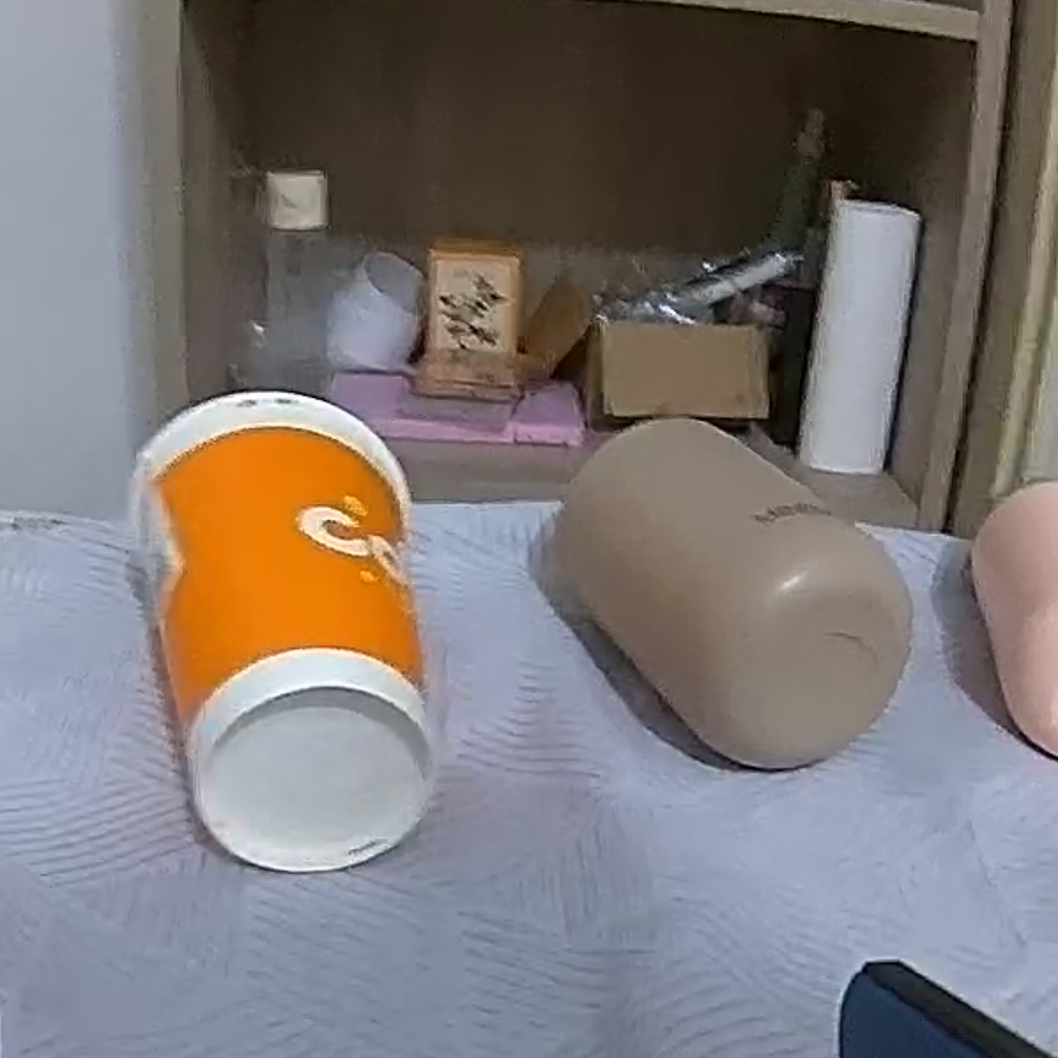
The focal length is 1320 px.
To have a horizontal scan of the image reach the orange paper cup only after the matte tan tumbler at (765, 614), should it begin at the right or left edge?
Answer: Right.
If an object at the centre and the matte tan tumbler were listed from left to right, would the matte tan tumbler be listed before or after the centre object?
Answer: After.
